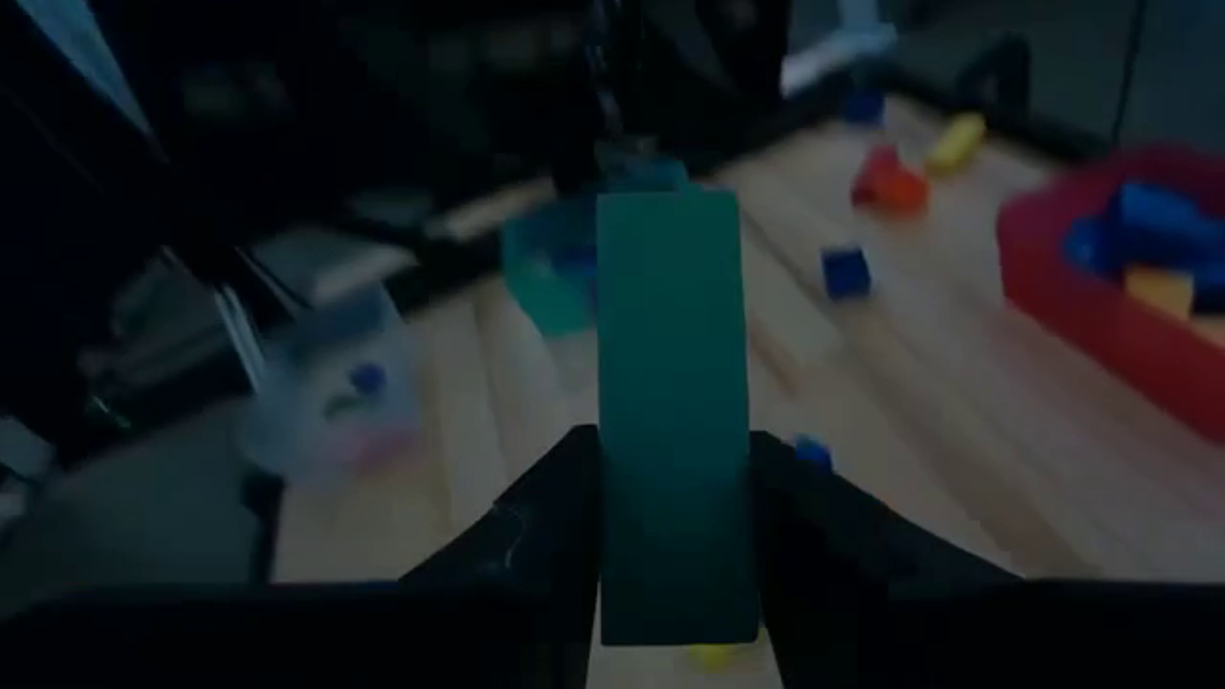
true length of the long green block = 7.0 centimeters.
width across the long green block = 2.2 centimeters.
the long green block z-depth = 9.5 centimeters.
